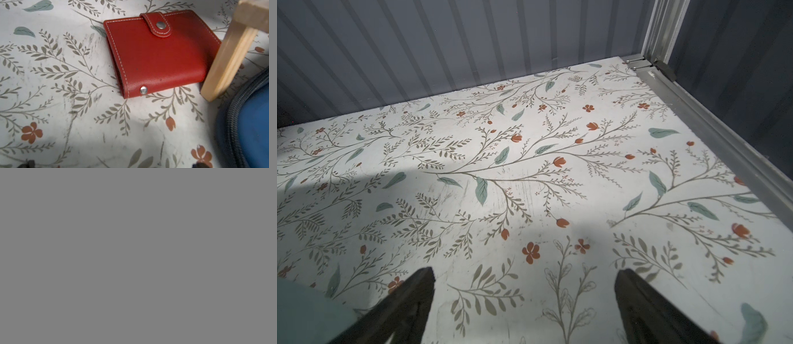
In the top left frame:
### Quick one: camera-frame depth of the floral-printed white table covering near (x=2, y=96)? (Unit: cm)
11.5 cm

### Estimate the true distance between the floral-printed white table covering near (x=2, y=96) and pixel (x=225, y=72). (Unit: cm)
16.7 cm

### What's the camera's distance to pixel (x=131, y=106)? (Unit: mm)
135 mm

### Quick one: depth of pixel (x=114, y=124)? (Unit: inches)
4.9 in

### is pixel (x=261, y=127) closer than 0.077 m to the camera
no

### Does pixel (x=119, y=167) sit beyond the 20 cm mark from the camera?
no

